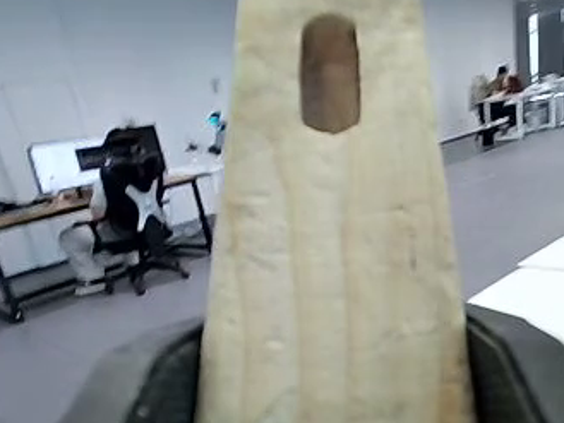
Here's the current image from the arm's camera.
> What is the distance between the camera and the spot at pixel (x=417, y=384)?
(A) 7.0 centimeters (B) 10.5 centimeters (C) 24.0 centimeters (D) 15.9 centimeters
(A) 7.0 centimeters
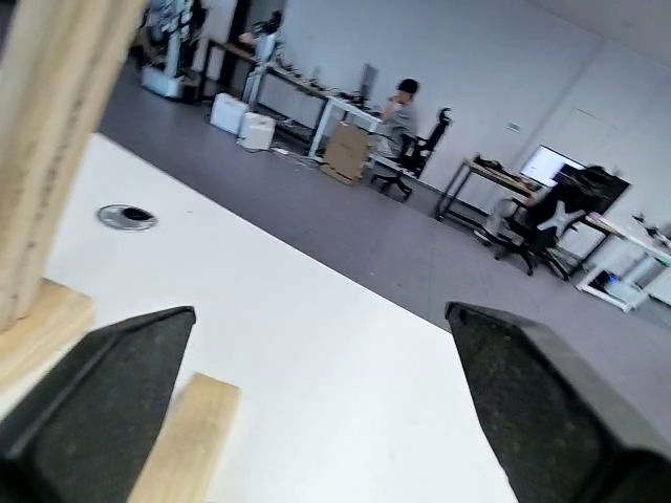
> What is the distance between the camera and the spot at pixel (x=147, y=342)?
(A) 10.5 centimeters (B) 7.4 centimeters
(B) 7.4 centimeters
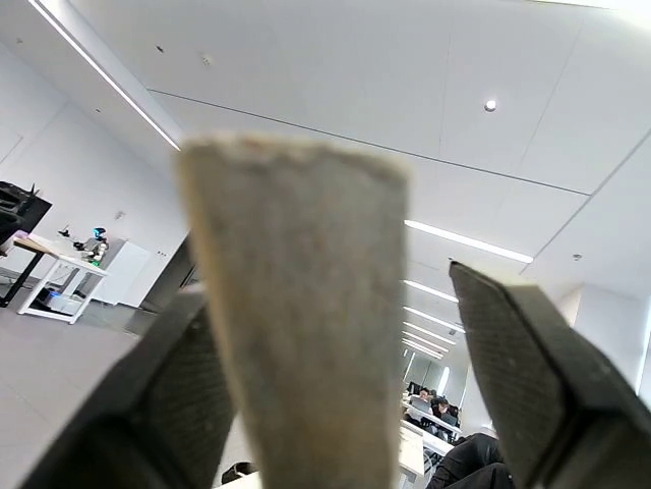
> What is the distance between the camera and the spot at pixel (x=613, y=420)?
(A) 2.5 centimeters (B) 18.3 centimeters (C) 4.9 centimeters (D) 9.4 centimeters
(C) 4.9 centimeters
